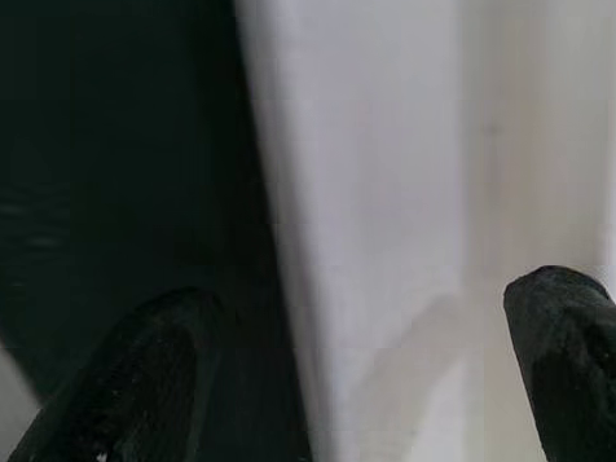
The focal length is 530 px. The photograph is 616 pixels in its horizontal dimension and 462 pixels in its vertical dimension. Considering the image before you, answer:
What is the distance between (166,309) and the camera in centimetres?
8.7

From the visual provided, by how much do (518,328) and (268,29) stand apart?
0.218 ft

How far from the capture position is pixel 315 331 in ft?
0.35

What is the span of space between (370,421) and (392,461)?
1.01 inches

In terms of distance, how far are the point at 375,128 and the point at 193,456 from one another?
6.4 centimetres

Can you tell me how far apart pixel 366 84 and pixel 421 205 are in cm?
2.7

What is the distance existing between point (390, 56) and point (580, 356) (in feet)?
0.20

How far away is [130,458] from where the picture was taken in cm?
6.4

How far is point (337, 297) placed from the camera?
105 millimetres

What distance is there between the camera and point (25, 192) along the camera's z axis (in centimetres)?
9.3

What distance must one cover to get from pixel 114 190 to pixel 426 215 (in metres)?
0.06

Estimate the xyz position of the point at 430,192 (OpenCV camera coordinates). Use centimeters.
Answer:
(2.5, -0.8, 10.8)

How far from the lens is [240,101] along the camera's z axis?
8.7 cm

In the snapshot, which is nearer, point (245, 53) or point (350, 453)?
point (245, 53)

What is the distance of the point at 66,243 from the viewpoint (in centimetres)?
10.0

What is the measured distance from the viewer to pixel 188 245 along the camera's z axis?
104mm

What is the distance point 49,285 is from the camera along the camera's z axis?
0.332 feet

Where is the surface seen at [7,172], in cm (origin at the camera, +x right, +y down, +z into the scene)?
(-5.1, -1.0, 9.1)

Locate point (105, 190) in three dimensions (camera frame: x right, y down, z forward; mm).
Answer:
(-38, -7, 98)
